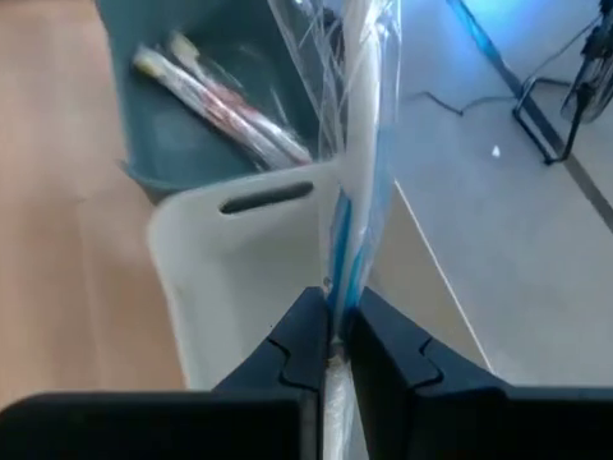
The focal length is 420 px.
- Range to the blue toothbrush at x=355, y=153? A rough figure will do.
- 9 centimeters
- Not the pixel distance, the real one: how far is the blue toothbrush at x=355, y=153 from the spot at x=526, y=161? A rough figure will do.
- 169 centimeters
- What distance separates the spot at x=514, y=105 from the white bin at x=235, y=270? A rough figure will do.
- 175 centimeters
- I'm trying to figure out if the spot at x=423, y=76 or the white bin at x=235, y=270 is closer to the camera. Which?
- the white bin at x=235, y=270
